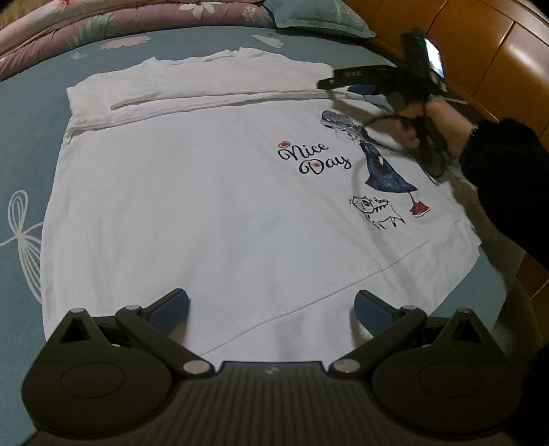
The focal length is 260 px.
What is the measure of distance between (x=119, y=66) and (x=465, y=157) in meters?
0.583

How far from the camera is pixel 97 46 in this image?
436mm

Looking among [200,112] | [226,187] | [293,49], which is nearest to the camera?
[226,187]

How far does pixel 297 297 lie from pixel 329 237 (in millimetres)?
59

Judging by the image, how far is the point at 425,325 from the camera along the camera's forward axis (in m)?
0.082

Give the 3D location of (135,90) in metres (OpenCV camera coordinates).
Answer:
(-0.191, -0.195, 0.278)

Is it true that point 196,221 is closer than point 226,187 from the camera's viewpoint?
Yes

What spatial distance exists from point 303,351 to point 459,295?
0.165m

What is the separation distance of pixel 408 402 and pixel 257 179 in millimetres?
200

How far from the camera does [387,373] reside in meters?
0.054

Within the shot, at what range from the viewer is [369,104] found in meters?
0.375

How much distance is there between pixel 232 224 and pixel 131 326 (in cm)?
11.7

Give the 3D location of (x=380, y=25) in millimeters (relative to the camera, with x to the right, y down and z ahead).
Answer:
(433, -833, 711)

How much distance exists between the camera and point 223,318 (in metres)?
0.144

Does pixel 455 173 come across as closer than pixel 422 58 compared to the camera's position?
No

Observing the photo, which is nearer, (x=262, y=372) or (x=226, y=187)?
(x=262, y=372)

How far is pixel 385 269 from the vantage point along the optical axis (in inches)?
7.44

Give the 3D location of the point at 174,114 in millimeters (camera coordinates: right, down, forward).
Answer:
(-113, -135, 259)

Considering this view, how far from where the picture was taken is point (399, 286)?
0.594 feet

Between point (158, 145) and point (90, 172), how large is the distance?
2.85 inches

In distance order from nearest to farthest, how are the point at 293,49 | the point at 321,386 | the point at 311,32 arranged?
1. the point at 321,386
2. the point at 293,49
3. the point at 311,32

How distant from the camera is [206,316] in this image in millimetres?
142

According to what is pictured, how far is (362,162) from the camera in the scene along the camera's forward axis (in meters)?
0.269
